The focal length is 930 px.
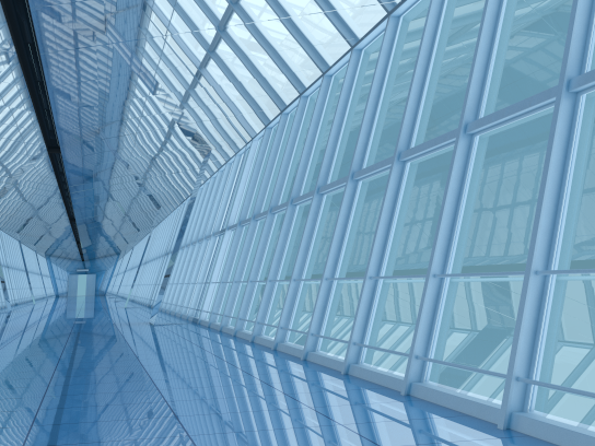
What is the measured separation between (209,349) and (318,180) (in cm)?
291

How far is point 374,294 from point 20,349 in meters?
8.08

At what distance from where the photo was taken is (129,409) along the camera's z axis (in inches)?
315

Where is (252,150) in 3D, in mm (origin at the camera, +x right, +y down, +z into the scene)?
(-1178, -1881, 24383)

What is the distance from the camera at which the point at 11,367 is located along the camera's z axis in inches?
495

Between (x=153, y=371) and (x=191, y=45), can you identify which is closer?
(x=153, y=371)

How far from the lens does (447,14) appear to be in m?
34.6

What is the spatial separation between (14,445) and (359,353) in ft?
14.8

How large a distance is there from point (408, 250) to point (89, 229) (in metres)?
25.3

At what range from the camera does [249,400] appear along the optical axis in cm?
828

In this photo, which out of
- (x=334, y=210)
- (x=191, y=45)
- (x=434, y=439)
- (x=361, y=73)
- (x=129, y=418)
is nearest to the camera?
(x=434, y=439)

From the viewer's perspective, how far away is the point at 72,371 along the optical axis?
38.6 feet

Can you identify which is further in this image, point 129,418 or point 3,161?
point 3,161

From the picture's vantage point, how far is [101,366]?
40.1ft

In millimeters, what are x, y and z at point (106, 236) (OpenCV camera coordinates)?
(-11794, 598, 60451)

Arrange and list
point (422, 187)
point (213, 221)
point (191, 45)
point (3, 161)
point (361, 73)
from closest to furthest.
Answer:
point (191, 45)
point (3, 161)
point (213, 221)
point (422, 187)
point (361, 73)

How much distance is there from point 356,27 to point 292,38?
0.95 meters

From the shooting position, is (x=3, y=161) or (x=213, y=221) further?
(x=213, y=221)

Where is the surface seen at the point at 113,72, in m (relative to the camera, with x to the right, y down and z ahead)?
(-2.55, -2.06, 12.86)

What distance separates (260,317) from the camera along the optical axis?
16.1 m

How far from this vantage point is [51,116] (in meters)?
16.0

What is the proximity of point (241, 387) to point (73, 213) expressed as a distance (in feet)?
99.3

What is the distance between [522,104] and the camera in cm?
734
